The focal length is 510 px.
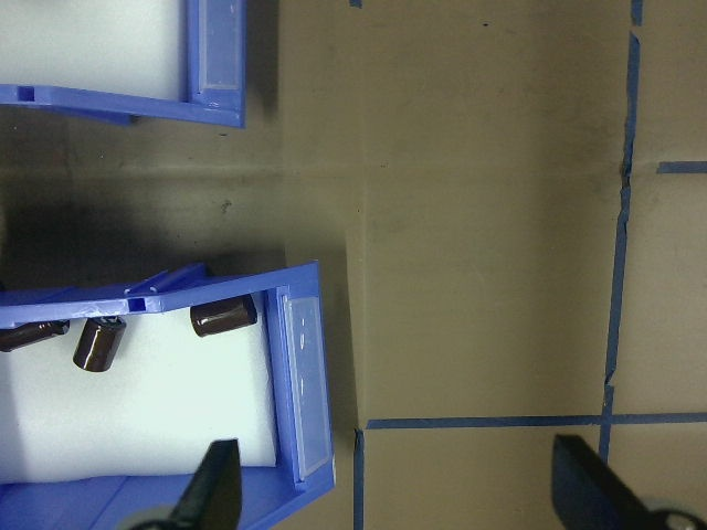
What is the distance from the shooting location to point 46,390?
432 millimetres

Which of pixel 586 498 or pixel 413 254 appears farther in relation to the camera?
pixel 413 254

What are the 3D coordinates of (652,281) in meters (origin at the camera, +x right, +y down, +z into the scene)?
(0.267, 0.015, 0.463)

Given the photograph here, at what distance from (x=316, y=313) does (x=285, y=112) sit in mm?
171

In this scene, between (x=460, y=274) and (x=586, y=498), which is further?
(x=460, y=274)

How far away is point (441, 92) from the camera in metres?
0.429

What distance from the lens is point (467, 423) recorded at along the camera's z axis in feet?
1.591

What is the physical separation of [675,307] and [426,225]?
0.243 meters

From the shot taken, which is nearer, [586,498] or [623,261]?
[586,498]

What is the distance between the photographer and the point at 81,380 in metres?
0.433

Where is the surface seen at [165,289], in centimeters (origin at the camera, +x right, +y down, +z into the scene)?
(-13.1, 1.7, 34.8)

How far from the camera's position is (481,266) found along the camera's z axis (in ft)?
1.499

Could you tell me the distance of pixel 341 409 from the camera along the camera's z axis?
479 mm

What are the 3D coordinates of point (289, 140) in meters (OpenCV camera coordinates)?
(-0.058, -0.105, 0.434)

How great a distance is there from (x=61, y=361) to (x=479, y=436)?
1.245 ft

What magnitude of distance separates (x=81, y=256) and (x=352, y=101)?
10.76 inches

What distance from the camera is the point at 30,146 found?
43.1 centimetres

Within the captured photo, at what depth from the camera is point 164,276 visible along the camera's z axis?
388 millimetres

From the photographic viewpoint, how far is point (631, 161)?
442 millimetres

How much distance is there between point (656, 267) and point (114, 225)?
0.483m

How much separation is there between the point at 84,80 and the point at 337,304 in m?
0.276
